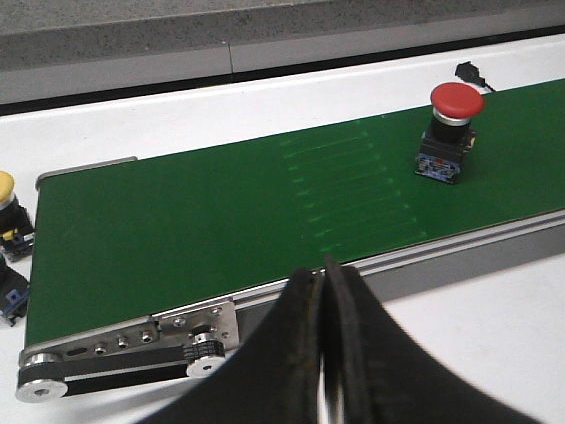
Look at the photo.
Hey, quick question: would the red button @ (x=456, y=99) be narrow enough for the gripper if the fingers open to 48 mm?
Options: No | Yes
Yes
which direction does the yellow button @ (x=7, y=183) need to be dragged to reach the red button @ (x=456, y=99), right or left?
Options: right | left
right
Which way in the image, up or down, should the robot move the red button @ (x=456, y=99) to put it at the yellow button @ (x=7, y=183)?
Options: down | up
down
